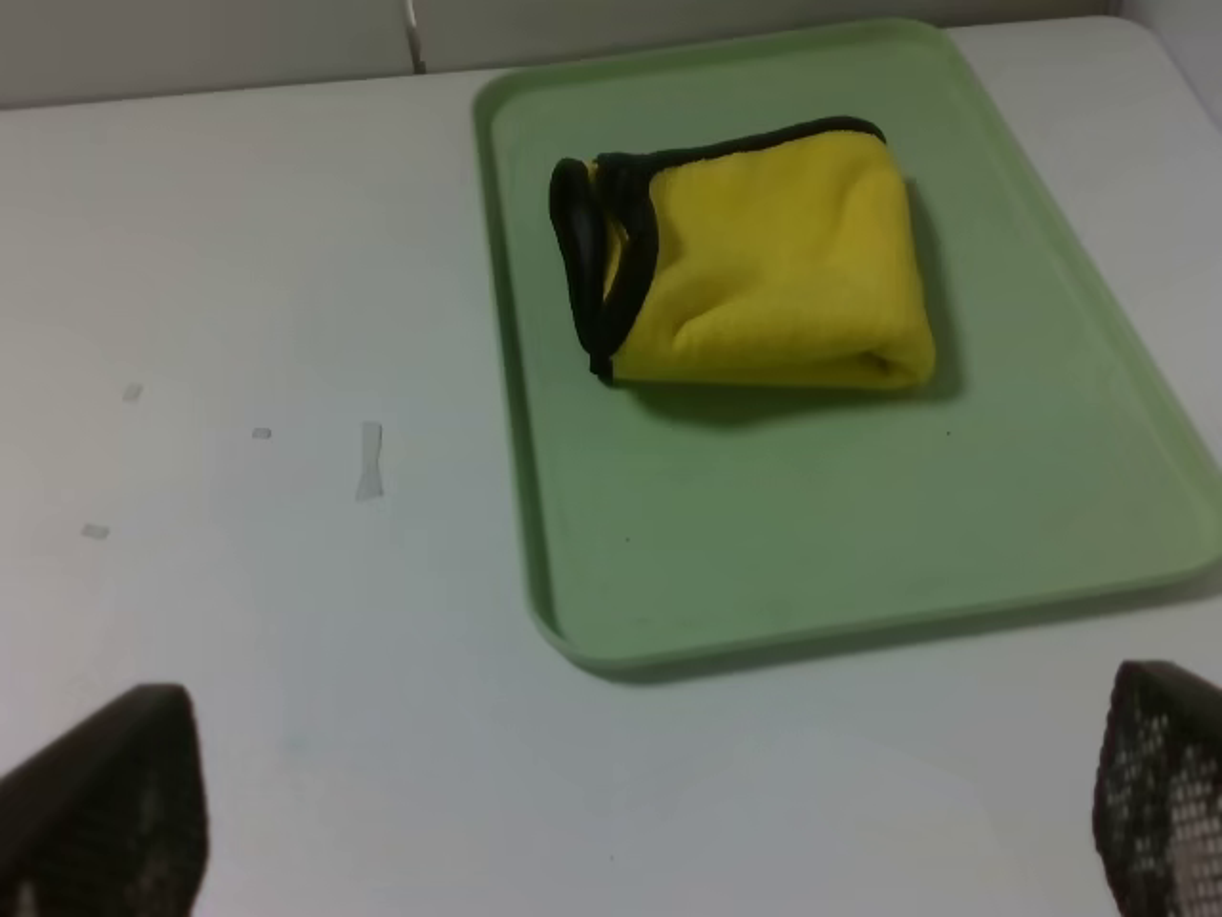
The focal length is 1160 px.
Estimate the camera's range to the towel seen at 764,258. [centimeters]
About 49.2 centimeters.
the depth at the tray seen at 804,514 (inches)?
The depth is 18.1 inches.
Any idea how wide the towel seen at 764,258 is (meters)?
I'd estimate 0.148 meters.
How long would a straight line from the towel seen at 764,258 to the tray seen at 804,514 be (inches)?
Roughly 4.4 inches in a straight line.
